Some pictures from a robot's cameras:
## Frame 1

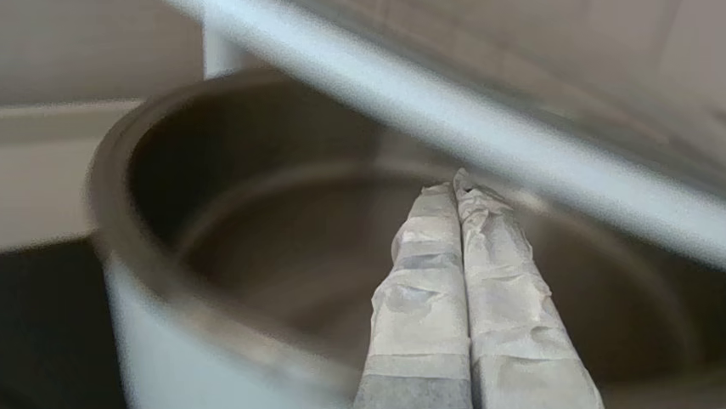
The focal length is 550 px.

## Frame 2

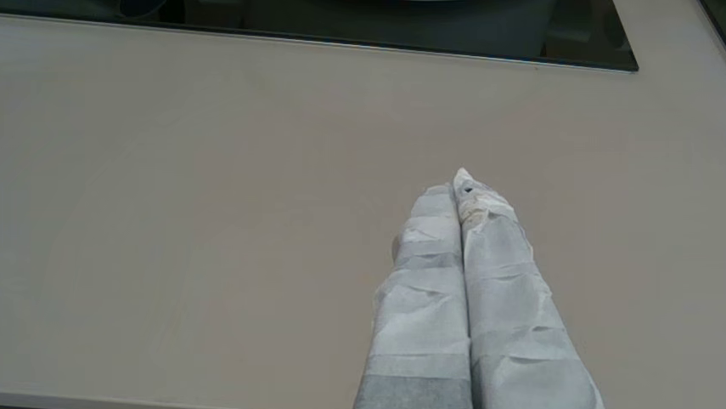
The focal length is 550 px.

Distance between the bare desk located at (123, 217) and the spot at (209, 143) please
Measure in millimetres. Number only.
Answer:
65
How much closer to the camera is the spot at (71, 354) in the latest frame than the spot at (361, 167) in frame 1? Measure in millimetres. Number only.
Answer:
179
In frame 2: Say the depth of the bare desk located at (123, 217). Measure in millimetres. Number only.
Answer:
297
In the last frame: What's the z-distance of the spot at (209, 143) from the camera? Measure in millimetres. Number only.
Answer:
332
